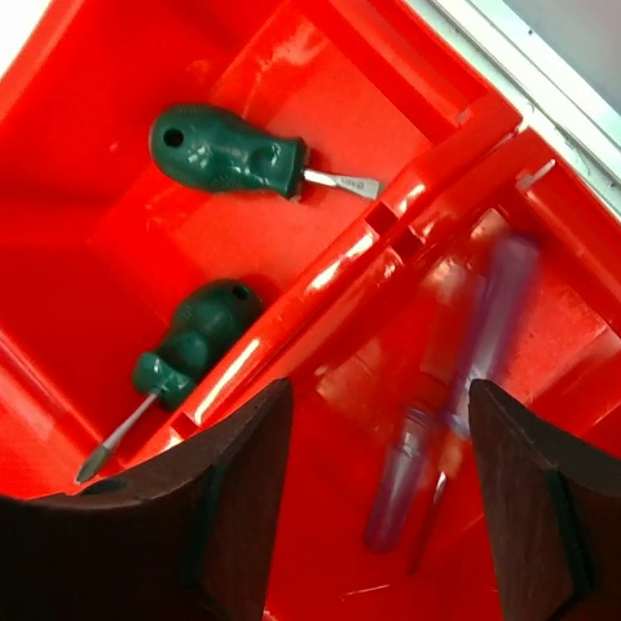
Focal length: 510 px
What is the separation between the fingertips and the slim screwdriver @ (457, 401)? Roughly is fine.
6 centimetres
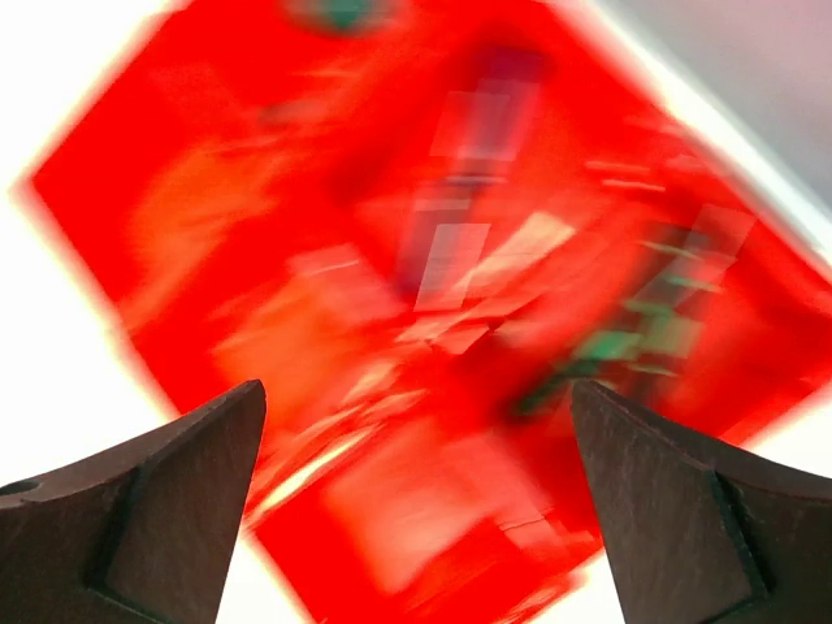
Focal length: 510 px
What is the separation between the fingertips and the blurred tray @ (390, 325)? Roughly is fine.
11 centimetres
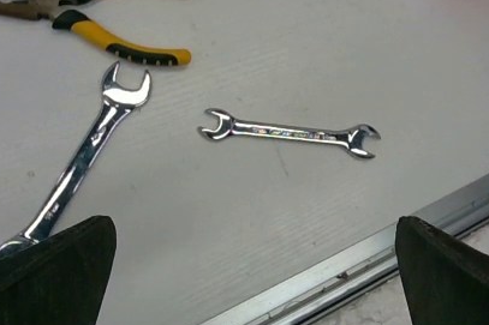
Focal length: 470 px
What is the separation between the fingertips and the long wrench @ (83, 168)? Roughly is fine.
22 centimetres
